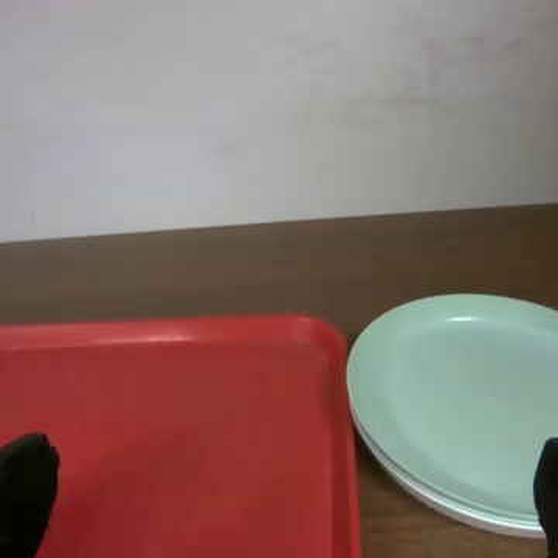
Q1. Horizontal alignment with the plates @ x=507, y=394 requires moving which way, left or right?
A1. Right

Q2. In the approach direction, what's the distance between the fingertips and the plates @ x=507, y=394 (m)?
A2. 0.193 m

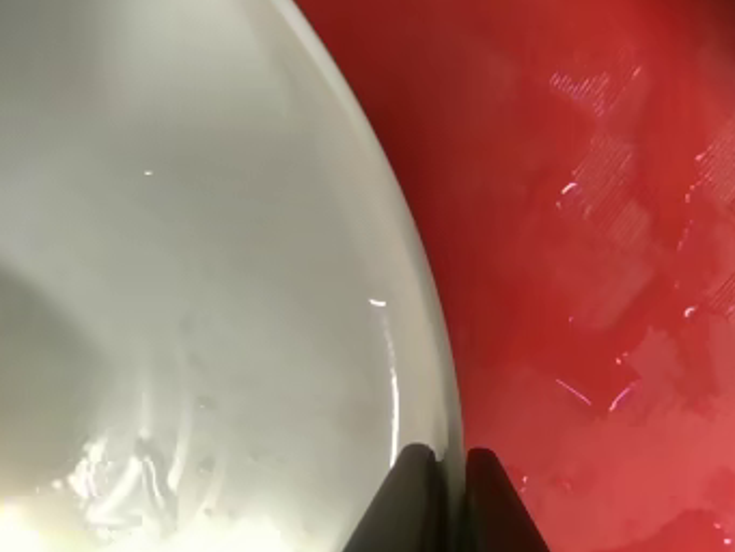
Q3. Horizontal alignment with the white plate @ x=46, y=167 requires moving which way, left or right?
A3. Left

Q4. In the approach direction, what's the distance between the fingertips and the white plate @ x=46, y=167 (m)?
A4. 0.029 m

